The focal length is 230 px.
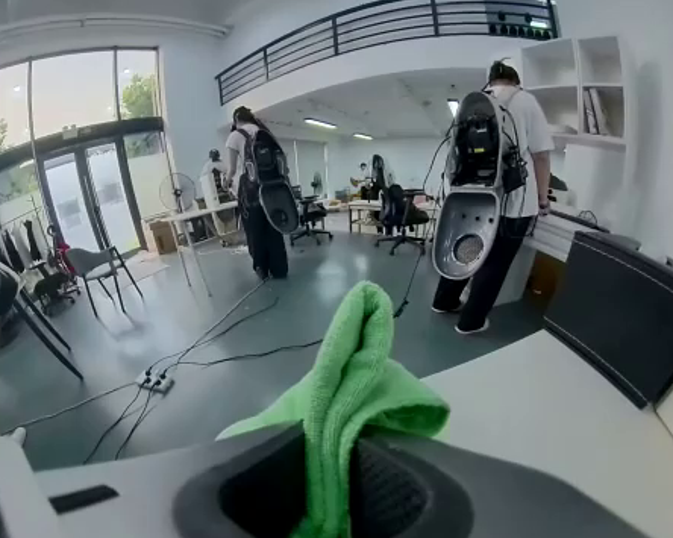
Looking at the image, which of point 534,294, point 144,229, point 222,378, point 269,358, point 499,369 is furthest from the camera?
point 144,229

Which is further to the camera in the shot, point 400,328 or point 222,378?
point 400,328

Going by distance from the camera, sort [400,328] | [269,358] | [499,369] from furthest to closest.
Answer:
1. [400,328]
2. [269,358]
3. [499,369]

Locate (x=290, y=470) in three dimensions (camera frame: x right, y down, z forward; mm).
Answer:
(-18, 77, 66)

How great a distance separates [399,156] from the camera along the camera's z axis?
15.686 feet

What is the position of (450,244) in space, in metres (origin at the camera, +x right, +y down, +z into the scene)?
(0.604, -0.142, 1.162)

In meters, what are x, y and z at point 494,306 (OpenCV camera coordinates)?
(1.206, 0.248, 1.532)

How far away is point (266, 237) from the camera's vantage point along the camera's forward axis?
2088 millimetres

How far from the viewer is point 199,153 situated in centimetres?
434.2

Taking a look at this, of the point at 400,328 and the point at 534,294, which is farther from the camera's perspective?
the point at 534,294

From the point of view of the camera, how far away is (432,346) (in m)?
1.24

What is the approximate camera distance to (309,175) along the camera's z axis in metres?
4.92

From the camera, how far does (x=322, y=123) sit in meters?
4.58

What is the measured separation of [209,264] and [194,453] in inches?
123.14

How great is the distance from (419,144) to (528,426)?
5.59 m

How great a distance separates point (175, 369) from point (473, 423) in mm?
1516

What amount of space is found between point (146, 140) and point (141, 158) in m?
0.40

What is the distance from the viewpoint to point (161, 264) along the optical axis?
3.00 metres

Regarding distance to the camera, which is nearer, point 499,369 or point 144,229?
point 499,369

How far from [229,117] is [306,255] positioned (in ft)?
13.88

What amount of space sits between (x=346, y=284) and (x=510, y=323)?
132.6 cm

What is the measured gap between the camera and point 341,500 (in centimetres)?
6.9

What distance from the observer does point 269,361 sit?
116.7cm
